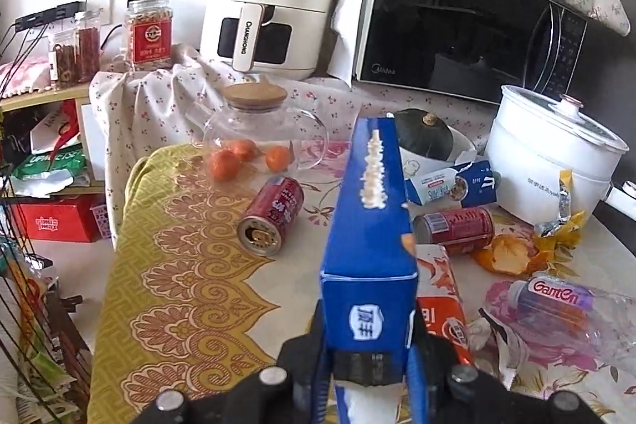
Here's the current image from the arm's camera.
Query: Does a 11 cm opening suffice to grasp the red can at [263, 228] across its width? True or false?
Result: True.
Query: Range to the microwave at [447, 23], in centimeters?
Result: About 47.9 cm from the camera.
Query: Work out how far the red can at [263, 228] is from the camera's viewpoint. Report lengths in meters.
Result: 0.319 m.
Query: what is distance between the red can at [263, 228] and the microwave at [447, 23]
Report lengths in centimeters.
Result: Approximately 43.8 cm.
